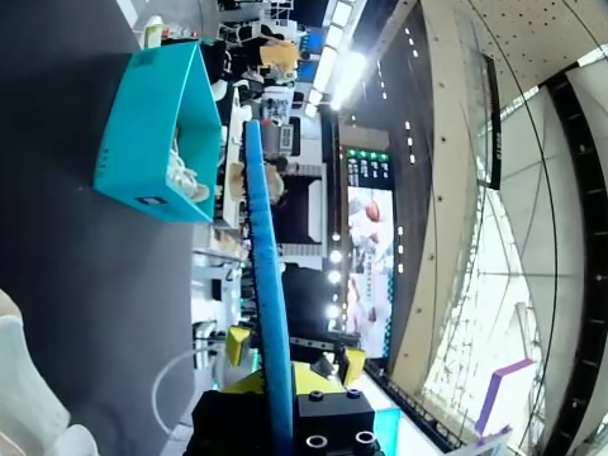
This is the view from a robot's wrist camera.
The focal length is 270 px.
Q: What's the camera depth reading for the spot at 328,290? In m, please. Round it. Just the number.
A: 0.3
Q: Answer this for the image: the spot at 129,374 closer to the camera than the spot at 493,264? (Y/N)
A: Y
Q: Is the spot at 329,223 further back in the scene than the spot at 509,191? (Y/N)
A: Y
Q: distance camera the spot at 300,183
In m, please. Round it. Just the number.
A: 6.6
